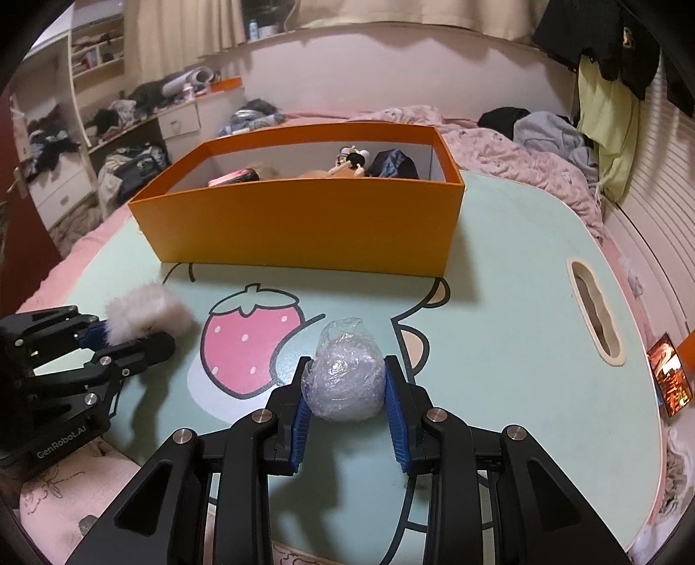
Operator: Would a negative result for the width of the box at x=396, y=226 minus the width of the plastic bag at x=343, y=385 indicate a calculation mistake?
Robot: yes
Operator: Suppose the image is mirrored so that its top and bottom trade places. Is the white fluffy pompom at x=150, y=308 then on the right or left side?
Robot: left
